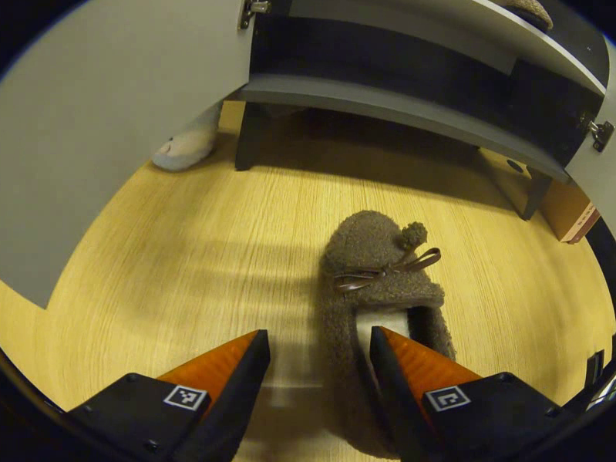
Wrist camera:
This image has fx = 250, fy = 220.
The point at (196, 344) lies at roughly 16.0 centimeters from the camera.
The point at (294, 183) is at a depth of 28.9 centimeters.
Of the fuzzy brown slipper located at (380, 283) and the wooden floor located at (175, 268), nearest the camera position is the fuzzy brown slipper.
